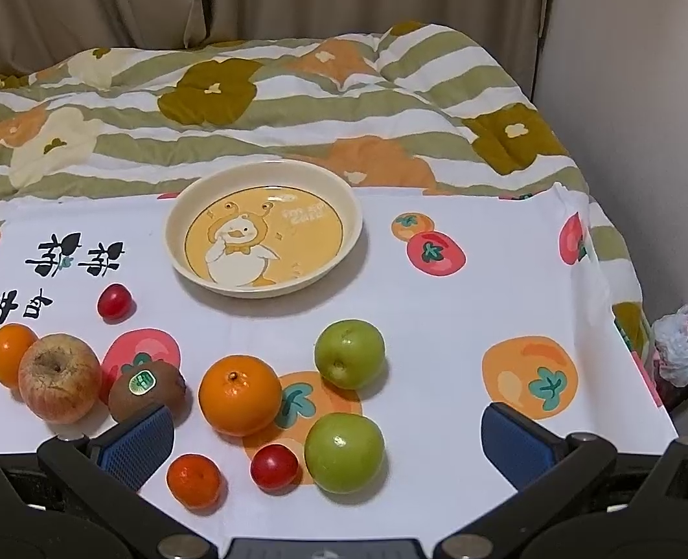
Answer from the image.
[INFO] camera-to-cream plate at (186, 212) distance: 490 millimetres
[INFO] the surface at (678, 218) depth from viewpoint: 796 millimetres
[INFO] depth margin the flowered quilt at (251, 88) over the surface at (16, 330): 657 millimetres
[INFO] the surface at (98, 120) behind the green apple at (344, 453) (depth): 696 millimetres
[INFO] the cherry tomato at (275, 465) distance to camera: 310 millimetres
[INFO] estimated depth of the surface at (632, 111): 915 millimetres
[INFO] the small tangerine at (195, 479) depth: 293 millimetres
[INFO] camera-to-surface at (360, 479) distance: 298 millimetres
